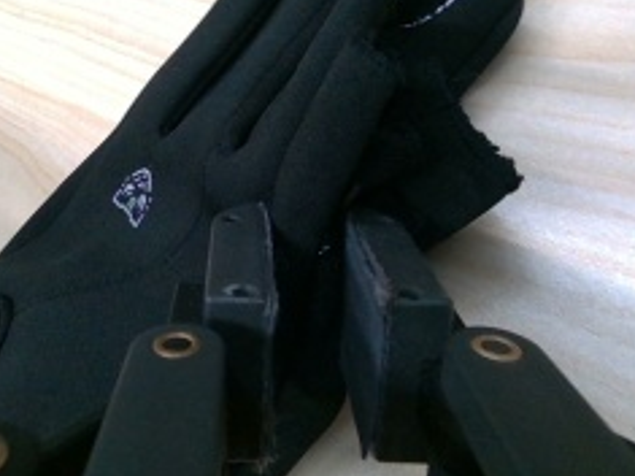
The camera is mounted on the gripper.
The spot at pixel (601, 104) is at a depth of 5.4 inches.
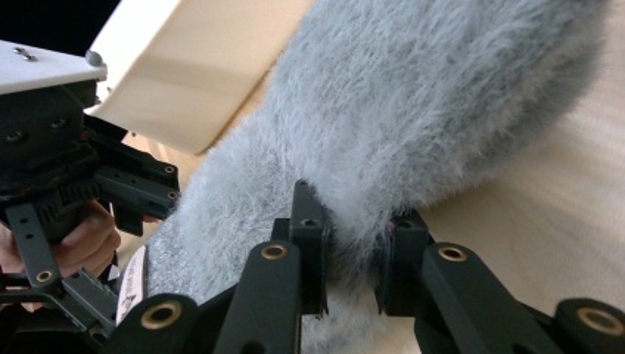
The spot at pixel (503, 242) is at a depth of 5.0 inches.
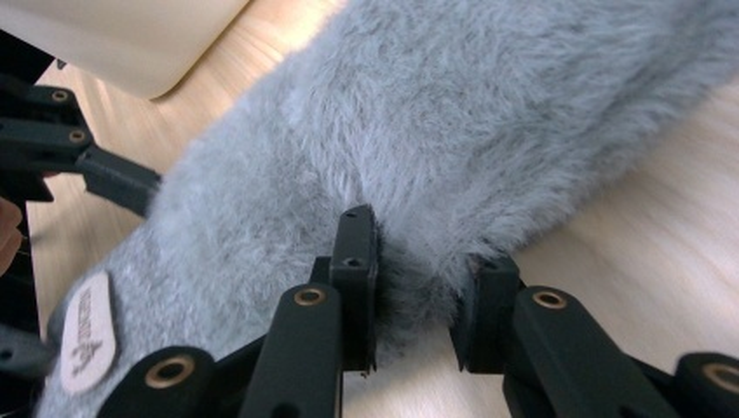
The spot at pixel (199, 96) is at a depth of 9.3 inches.
